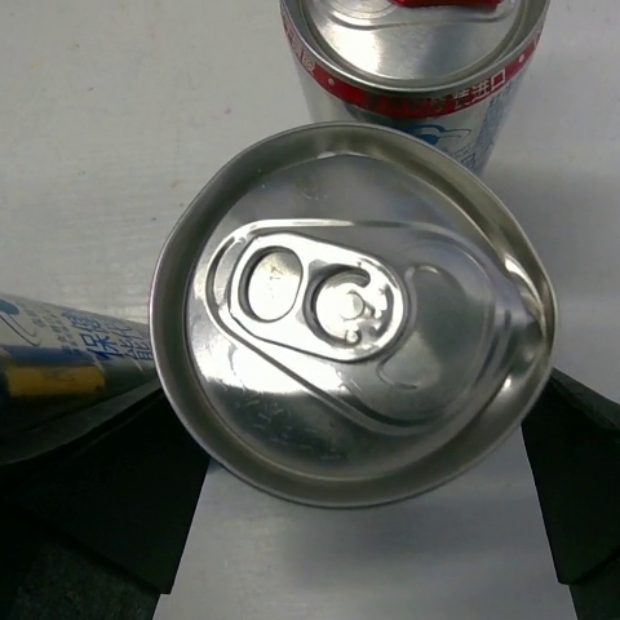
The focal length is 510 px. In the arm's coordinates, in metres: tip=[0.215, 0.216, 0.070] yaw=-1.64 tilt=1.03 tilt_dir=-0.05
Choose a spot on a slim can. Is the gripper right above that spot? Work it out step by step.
Slim can: pixel (430, 70)
Going straight down, the gripper lands at: (369, 370)
Offset right in the image ≈ 0.017 m
Offset up in the image ≈ 0.052 m
Image right, in the arm's axes = (cos(yaw), sin(yaw)) = (cos(-1.64), sin(-1.64)) = (-0.069, -0.998)
Image up, in the arm's axes = (-sin(yaw), cos(yaw)) = (0.998, -0.069)
Move = offset right × image right + offset up × image up = 0.017 × (-0.069, -0.998) + 0.052 × (0.998, -0.069) = (0.051, -0.021) m
Goal = tip + move = (0.215, 0.216) + (0.051, -0.021) = (0.266, 0.195) m
Distance to move = √(0.051² + (-0.021)²) = 0.055 m
Lined up (within 0.02 m)? 0.055 ≥ 0.02, so no
